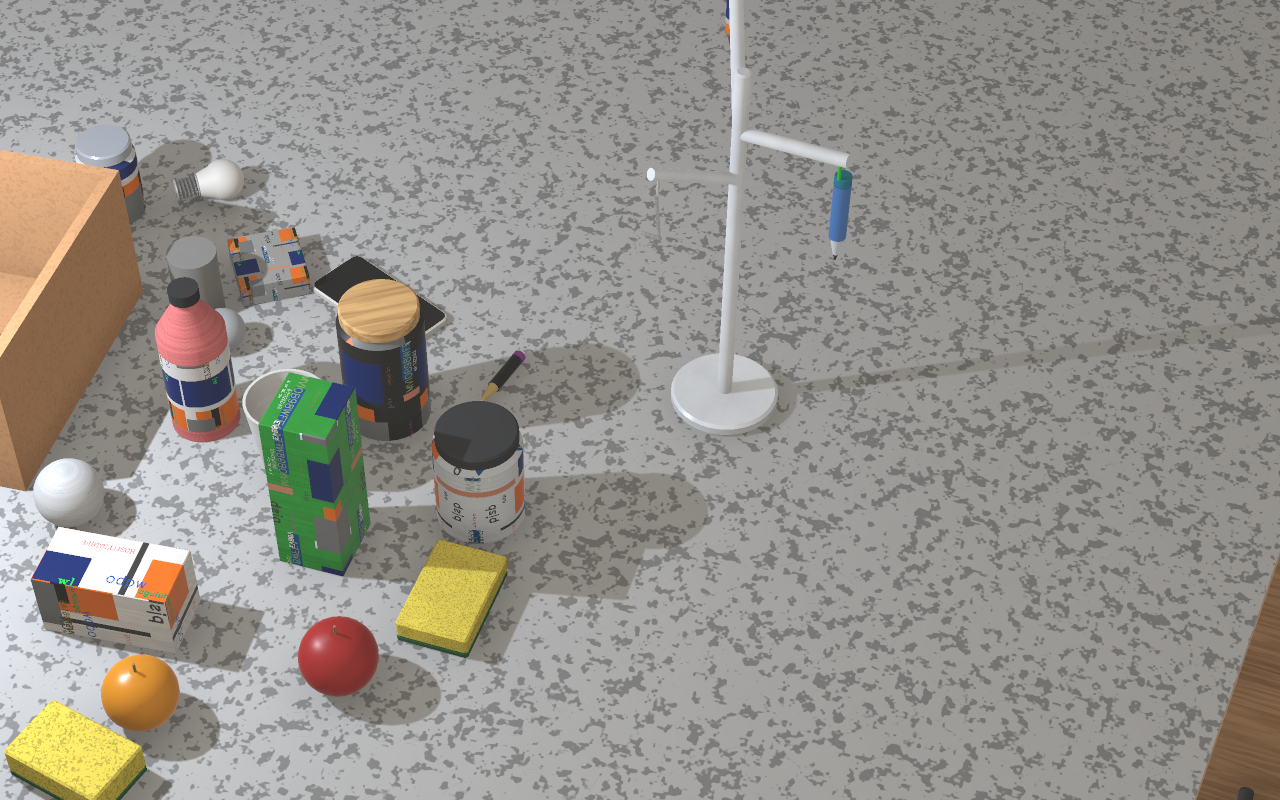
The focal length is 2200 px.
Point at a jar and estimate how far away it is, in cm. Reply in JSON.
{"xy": [478, 472], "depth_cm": 206.4}
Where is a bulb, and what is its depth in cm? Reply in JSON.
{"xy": [212, 181], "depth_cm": 245.9}
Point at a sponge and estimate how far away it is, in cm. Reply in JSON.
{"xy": [452, 598], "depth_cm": 205.8}
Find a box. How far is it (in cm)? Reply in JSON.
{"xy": [315, 473], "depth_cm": 200.8}
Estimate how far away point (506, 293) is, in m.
2.39
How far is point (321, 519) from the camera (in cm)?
205.4
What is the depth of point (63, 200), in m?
2.29
